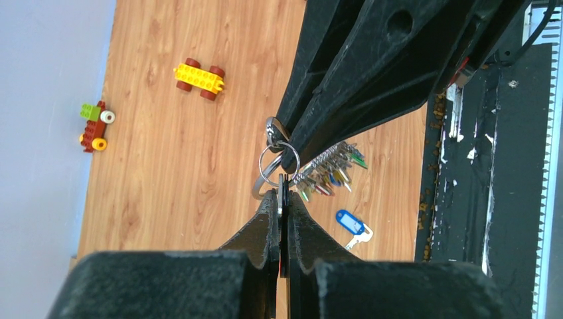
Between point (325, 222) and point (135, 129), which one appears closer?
point (325, 222)

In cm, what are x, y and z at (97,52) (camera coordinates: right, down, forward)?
(-44.6, -25.7, 66.9)

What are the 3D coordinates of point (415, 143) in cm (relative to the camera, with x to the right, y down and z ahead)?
(18.9, -2.7, 41.8)

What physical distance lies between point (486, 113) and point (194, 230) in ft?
1.683

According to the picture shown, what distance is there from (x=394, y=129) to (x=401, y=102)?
0.313 meters

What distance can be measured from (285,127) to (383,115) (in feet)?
0.160

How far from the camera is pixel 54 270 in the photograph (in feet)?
2.070

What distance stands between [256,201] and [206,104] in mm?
218

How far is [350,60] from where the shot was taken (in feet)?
0.332

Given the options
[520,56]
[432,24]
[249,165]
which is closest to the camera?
[432,24]

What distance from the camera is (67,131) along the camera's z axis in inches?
24.72

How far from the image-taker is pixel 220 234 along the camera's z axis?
0.521 metres

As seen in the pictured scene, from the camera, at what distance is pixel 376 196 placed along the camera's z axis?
0.430 metres

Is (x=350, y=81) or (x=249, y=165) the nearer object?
(x=350, y=81)

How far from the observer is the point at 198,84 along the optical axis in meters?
0.536

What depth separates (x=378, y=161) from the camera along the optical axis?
434mm

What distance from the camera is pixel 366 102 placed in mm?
122

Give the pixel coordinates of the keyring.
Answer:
(272, 165)
